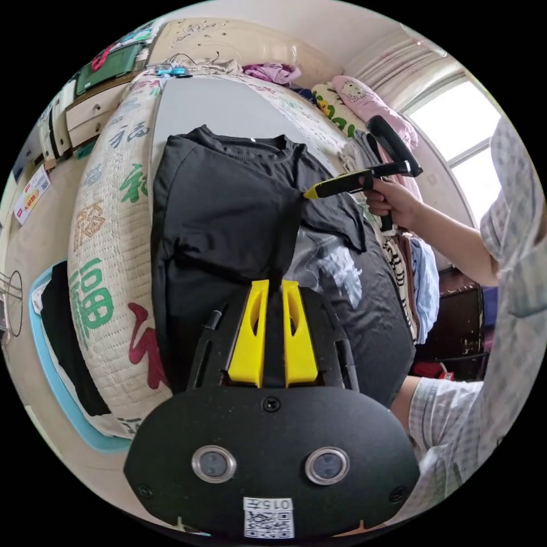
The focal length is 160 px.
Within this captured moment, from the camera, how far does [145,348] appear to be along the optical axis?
0.134 m

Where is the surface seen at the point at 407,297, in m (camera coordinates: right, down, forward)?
(0.453, 0.064, 0.437)

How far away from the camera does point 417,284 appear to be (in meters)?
0.422

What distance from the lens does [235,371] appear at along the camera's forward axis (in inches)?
2.41

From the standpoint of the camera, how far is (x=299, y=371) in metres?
0.061

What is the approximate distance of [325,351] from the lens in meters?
0.069

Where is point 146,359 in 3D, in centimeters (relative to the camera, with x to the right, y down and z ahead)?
(-14.6, 9.2, 13.0)

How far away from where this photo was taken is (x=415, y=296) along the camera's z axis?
1.397 ft

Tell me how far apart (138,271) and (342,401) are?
22.7 centimetres

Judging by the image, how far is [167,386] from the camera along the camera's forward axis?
0.433ft

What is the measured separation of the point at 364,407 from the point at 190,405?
6.3cm

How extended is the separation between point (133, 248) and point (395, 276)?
0.659 meters

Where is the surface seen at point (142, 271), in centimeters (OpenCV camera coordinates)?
(-16.2, -0.8, 15.5)

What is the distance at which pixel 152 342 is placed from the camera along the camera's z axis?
140 mm

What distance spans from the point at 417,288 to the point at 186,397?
0.649m

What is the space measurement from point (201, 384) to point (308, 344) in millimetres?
53

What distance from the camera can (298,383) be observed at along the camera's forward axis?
0.059 metres
